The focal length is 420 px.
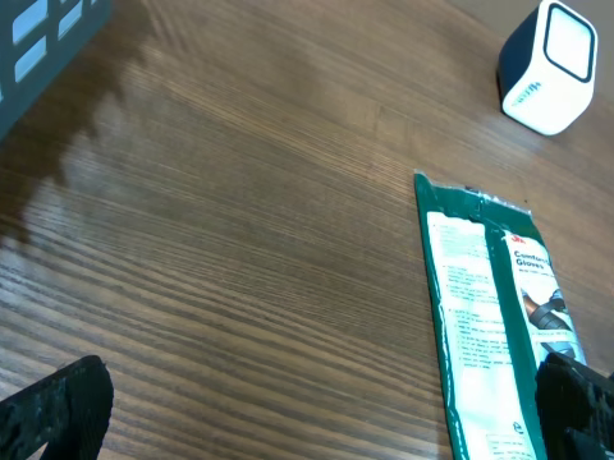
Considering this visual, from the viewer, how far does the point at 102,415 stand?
0.092 meters

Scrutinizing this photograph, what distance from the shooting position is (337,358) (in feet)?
0.795

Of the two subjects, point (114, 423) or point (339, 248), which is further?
point (339, 248)

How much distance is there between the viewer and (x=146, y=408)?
19.5 centimetres

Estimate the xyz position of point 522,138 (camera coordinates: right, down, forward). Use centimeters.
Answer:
(24.4, -10.4, 45.7)

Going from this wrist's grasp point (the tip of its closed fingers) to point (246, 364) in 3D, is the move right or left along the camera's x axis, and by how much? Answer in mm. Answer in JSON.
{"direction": "left", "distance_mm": 35}

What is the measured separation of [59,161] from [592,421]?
10.28 inches

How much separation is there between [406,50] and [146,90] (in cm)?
29.2

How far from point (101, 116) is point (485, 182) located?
323mm

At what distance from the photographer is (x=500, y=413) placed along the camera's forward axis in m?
0.263

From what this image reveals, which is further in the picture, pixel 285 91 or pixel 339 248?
pixel 285 91

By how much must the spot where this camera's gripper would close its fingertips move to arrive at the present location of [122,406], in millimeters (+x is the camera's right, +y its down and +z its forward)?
(-87, 47, 96)

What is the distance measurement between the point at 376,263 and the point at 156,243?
14.3 cm

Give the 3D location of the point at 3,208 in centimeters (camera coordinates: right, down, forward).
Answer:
(-15.2, -1.1, 21.3)

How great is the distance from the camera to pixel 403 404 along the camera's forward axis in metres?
0.244

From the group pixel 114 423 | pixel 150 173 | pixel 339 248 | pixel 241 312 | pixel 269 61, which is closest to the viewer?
pixel 114 423

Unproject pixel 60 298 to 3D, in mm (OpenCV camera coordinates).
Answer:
(-118, 33, 204)

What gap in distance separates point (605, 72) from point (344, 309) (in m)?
0.612

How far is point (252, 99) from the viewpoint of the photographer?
320 mm

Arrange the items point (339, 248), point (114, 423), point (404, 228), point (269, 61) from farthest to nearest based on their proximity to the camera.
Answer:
point (269, 61), point (404, 228), point (339, 248), point (114, 423)

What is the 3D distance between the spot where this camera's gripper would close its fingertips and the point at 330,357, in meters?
0.152

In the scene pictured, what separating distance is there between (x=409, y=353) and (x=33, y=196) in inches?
9.19

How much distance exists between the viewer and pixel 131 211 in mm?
238

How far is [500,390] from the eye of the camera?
0.271m

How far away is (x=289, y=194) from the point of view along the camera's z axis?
0.288m

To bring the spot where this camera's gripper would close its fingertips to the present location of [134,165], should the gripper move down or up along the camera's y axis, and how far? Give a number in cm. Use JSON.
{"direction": "up", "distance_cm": 7.3}
